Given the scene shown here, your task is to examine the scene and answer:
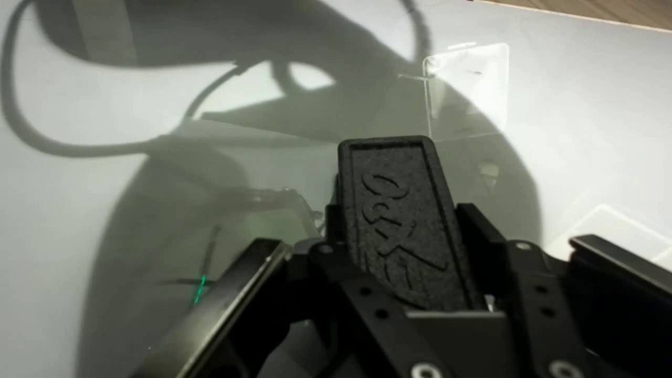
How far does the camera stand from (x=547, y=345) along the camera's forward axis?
0.076m

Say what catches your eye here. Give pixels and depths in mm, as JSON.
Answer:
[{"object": "board eraser", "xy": [394, 183], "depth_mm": 174}]

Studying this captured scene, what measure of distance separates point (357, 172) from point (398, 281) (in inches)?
2.24

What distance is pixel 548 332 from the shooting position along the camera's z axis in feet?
0.264

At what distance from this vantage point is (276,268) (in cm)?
11.3

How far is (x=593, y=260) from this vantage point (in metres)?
0.115

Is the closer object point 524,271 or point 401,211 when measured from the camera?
point 524,271

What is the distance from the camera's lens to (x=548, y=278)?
101mm

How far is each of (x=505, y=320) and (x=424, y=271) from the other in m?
0.050

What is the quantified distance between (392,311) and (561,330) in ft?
0.115

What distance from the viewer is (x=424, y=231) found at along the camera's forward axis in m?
0.156

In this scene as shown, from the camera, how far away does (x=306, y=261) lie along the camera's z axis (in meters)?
0.124

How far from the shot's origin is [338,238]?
0.133m

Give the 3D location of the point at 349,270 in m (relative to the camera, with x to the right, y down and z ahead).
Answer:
(0.004, 0.022, 0.106)

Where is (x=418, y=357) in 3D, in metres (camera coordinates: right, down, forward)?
(0.016, 0.032, 0.072)

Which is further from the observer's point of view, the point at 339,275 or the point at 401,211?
the point at 401,211
